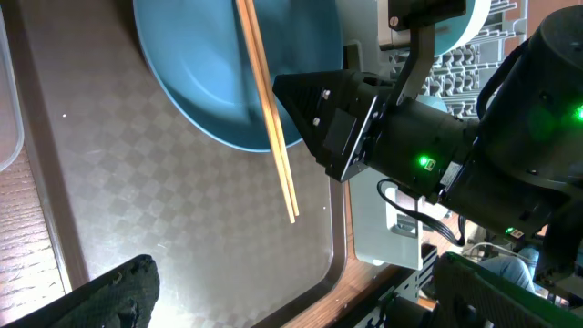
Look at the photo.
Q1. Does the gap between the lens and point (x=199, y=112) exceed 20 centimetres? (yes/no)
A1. yes

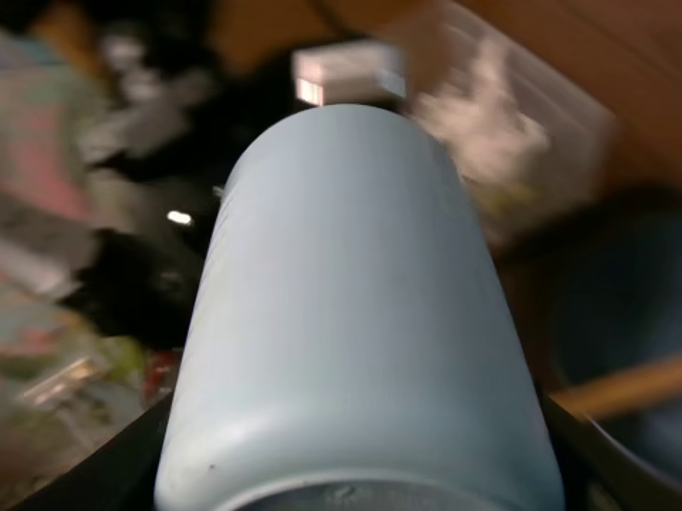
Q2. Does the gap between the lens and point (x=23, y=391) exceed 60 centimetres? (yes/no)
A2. yes

